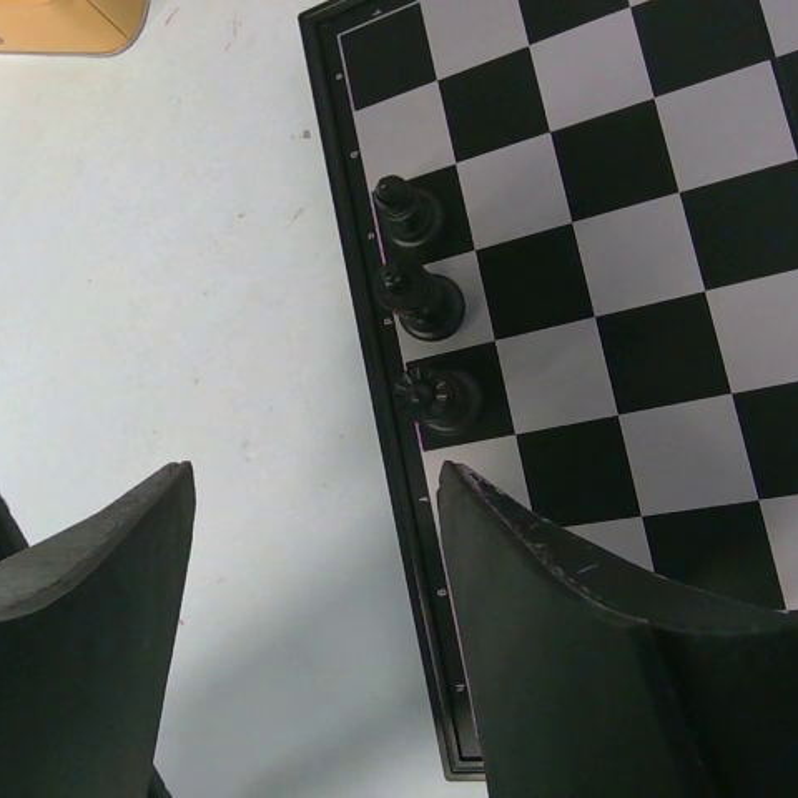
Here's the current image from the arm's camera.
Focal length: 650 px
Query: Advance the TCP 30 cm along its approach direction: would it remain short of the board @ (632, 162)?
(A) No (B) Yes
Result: (A)
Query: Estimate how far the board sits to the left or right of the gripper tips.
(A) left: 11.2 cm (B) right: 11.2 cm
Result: (B)
